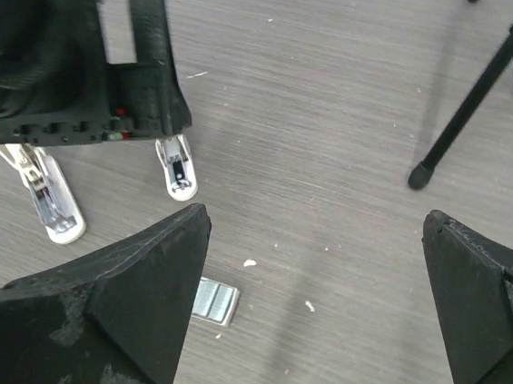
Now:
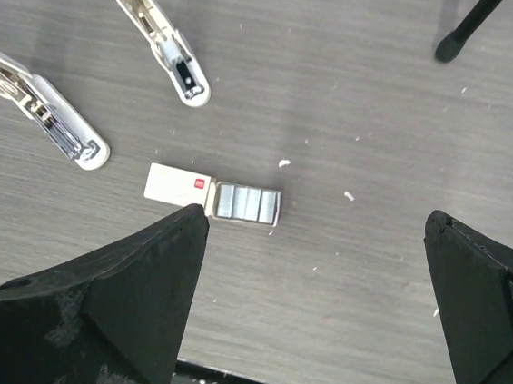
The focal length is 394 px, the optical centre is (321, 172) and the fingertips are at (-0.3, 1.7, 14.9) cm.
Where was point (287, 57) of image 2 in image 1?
[273, 170]
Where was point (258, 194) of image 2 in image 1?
[213, 288]
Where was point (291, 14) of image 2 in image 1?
[284, 137]
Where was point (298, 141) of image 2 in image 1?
[268, 243]
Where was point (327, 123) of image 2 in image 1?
[299, 230]
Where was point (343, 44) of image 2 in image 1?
[325, 165]
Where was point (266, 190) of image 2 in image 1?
[223, 285]
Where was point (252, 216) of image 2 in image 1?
[202, 310]
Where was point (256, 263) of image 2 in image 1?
[194, 371]
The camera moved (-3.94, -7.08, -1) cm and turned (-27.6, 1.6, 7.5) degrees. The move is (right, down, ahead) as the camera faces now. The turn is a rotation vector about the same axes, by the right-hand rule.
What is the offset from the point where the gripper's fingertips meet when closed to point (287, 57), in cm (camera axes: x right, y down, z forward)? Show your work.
In image 1: (273, 170)
Lens distortion: small
Without the rotation = (273, 170) rotated by (27.6, -1.6, -7.5) degrees = (241, -28)
Disparity in y = -28 - 57 = -85 px
Pixels from centre = -28 - 172 = -200 px
Depth = (focal length * move down - pixels from centre * move ahead) / disparity = (394 * (-7.08) - (-200) * (-1)) / (-85) = (-2789.52 - 200) / (-85) = -2989.52 / (-85) = 35.2 cm
Right of the camera = (x - centre x) * depth / focal length = (287 - 321) * 35.2 / 394 = -3.0 cm
Down from the camera = (y - centre y) * depth / focal length = (57 - 172) * 35.2 / 394 = -10.3 cm
From the fingertips = (right, down, depth) - fingertips = (-3.0, -10.3, 35.2) - (-0.3, 1.7, 14.9) = (-2.7, -12.0, 20.3) cm
Is that point where the fingertips would close? no
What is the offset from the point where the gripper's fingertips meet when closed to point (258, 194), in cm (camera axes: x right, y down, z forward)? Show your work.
In image 1: (213, 288)
Lens distortion: small
Without the rotation = (213, 288) rotated by (27.6, -1.6, -7.5) degrees = (208, 108)
Disparity in y = 108 - 194 = -86 px
Pixels from centre = 108 - 172 = -64 px
Depth = (focal length * move down - pixels from centre * move ahead) / disparity = (394 * (-7.08) - (-64) * (-1)) / (-86) = (-2789.52 - 64) / (-86) = -2853.52 / (-86) = 33.2 cm
Right of the camera = (x - centre x) * depth / focal length = (258 - 321) * 33.2 / 394 = -5.3 cm
Down from the camera = (y - centre y) * depth / focal length = (194 - 172) * 33.2 / 394 = 1.9 cm
From the fingertips = (right, down, depth) - fingertips = (-5.3, 1.9, 33.2) - (-0.3, 1.7, 14.9) = (-5.0, 0.2, 18.3) cm
Is that point where the fingertips would close? no
